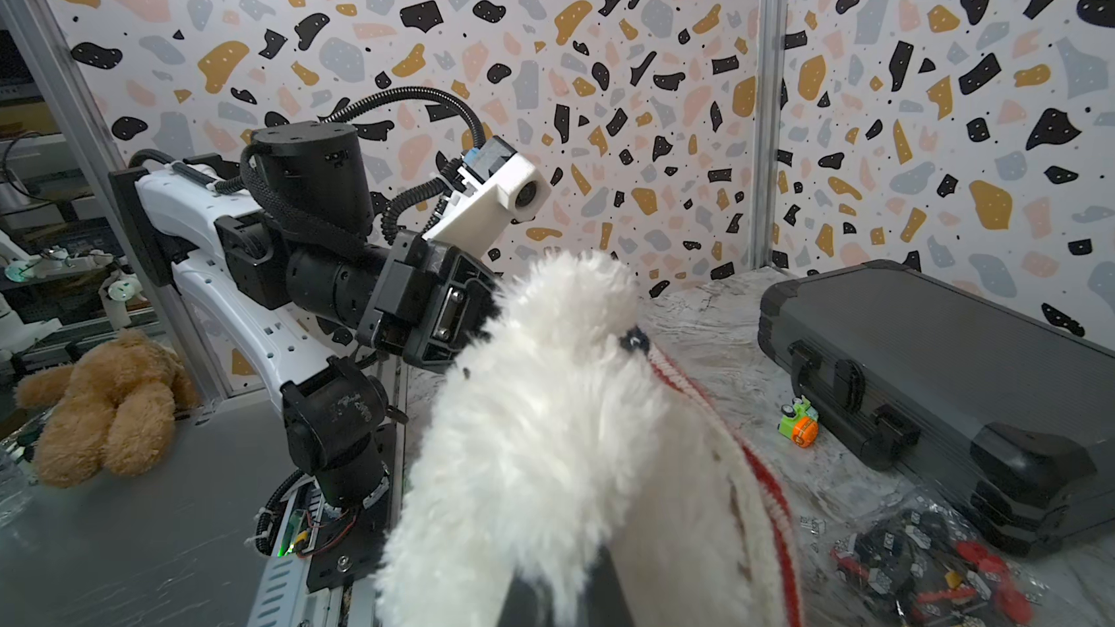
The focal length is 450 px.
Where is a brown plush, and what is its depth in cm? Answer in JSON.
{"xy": [114, 395], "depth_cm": 59.7}
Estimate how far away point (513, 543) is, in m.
0.072
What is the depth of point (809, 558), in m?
0.380
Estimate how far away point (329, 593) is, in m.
0.404
